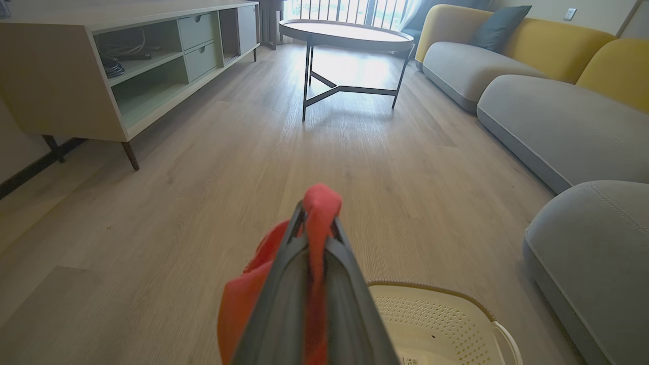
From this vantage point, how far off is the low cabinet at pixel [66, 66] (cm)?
about 68.7 centimeters
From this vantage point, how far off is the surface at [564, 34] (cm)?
about 163.8 centimeters
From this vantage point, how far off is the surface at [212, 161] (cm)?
about 110.2 centimeters
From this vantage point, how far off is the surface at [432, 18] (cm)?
about 254.0 centimeters
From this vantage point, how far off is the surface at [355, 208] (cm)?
about 92.9 centimeters
